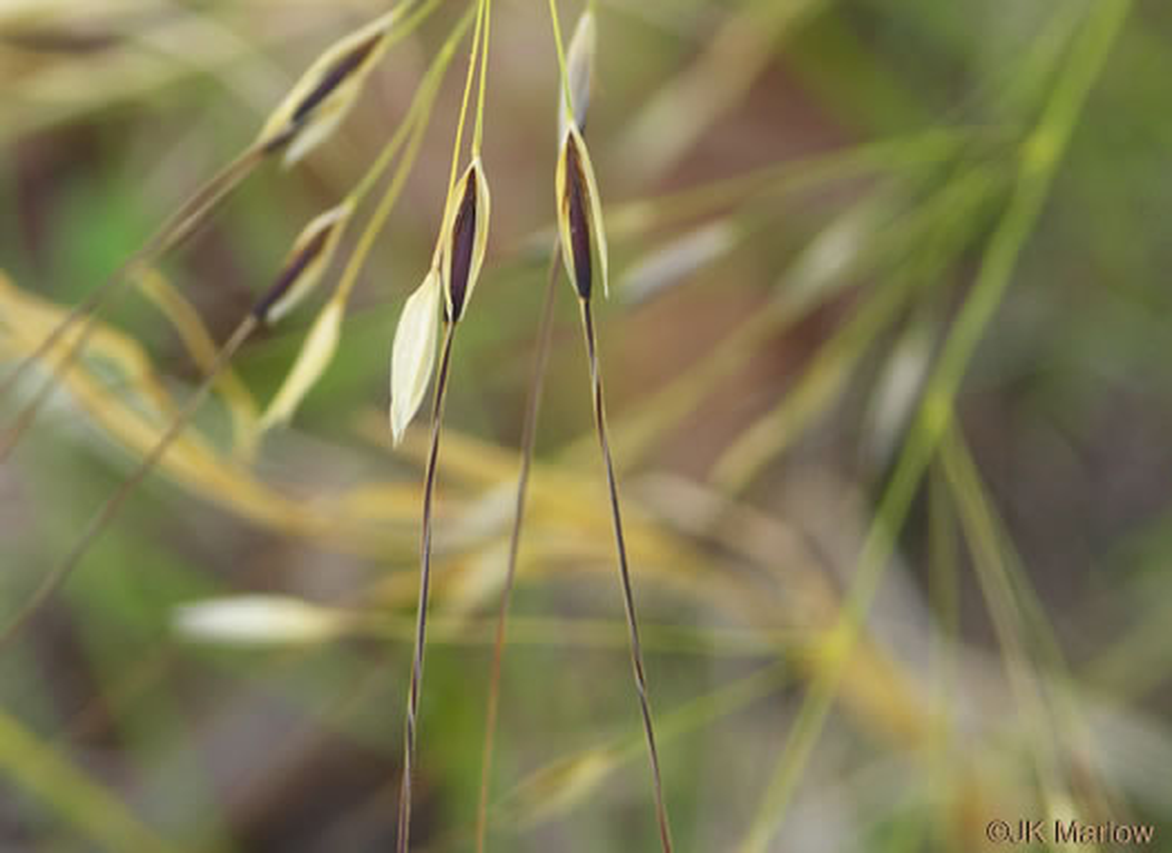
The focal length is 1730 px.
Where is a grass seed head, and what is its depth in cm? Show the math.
Position in the image: (414, 353)
Edges: (396, 443), (431, 271)
Span in pixels = sqrt((431 - 396)^2 + (443 - 271)^2) = 176 px
True span: about 1.1 cm
Distance = focal length * true span / span in pixels = 1730 * 1.1 / 176 = 10.8 cm
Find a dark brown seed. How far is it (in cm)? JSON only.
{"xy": [579, 219], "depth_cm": 10.2}
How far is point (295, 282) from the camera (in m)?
0.116
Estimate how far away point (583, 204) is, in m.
0.102
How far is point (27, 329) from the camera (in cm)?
14.2
